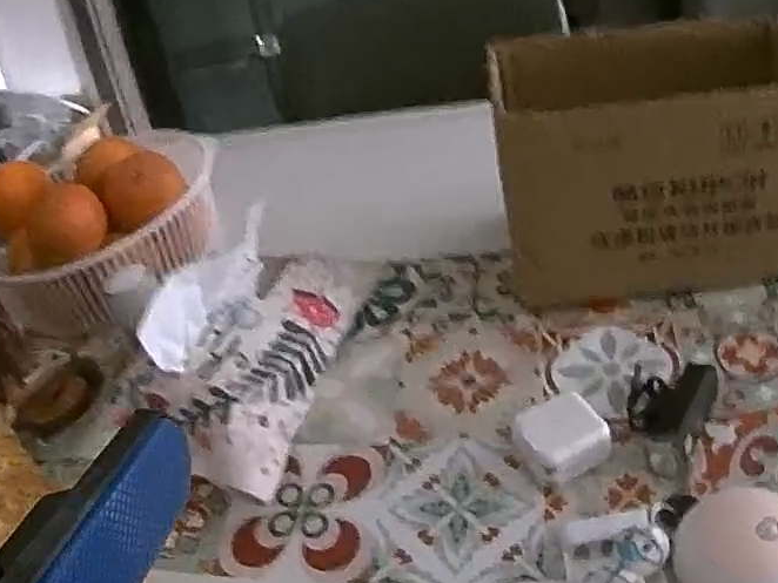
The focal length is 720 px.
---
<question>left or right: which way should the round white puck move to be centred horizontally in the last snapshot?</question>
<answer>Left.</answer>
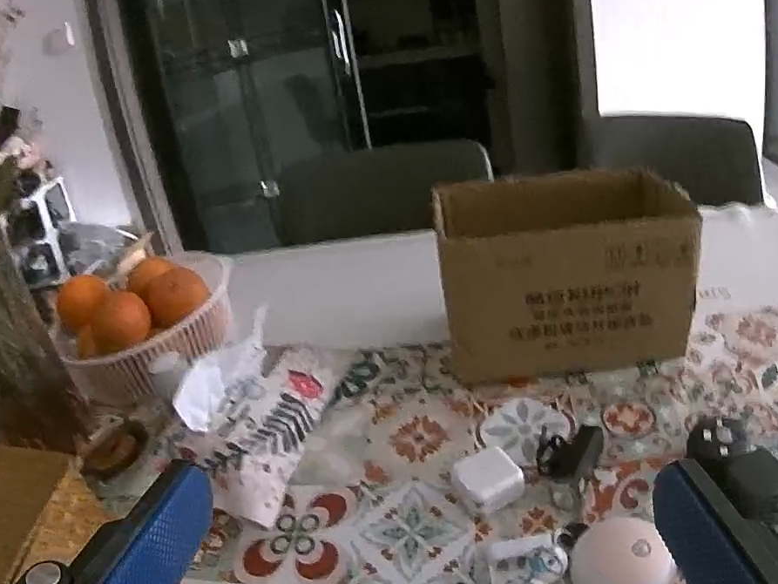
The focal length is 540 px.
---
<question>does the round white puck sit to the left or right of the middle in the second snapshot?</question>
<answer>Right.</answer>
